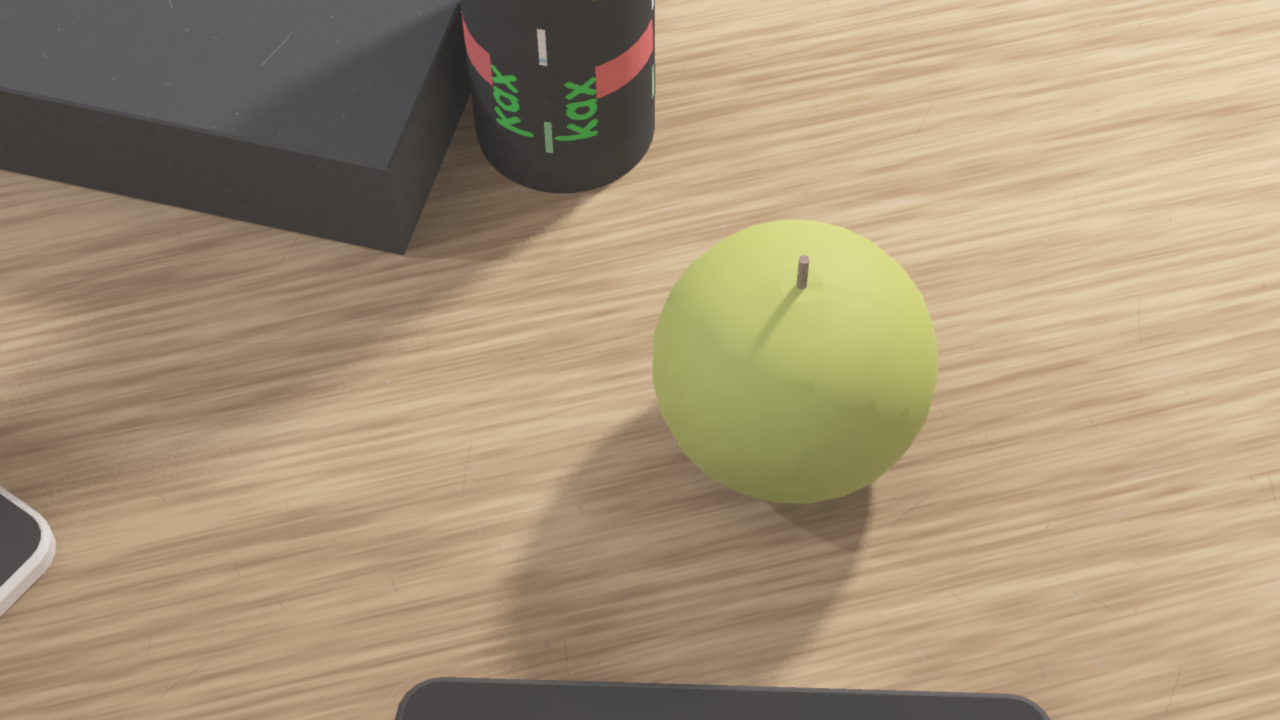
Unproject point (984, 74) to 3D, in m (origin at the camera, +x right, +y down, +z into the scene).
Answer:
(0.101, -0.084, 0.604)

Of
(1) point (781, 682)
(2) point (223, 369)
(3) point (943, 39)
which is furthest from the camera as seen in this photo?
(3) point (943, 39)

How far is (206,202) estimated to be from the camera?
0.572 meters

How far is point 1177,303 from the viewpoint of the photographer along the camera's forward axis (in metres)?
0.558

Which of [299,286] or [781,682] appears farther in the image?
[299,286]

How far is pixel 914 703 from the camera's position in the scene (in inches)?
19.09

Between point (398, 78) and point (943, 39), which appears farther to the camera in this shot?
point (943, 39)

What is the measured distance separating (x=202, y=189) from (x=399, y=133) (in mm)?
63

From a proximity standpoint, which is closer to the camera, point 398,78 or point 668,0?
point 398,78

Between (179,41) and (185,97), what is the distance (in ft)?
0.067

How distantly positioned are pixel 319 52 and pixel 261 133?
0.102 ft

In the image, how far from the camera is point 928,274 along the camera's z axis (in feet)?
1.851

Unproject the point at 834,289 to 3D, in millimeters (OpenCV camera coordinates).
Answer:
(45, -16, 482)

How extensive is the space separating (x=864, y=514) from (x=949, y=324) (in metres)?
0.064

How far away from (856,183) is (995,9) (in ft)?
0.263

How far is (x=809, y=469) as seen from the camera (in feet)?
1.592

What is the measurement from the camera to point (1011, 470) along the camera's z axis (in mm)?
529

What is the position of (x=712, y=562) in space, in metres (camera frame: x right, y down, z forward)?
(0.018, 0.051, 0.515)

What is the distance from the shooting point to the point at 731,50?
2.002 ft

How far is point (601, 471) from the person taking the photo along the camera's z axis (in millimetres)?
530

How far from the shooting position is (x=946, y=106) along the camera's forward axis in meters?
0.597

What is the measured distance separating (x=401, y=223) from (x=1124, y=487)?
203 millimetres

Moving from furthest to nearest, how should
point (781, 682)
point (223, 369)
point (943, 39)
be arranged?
point (943, 39) > point (223, 369) > point (781, 682)
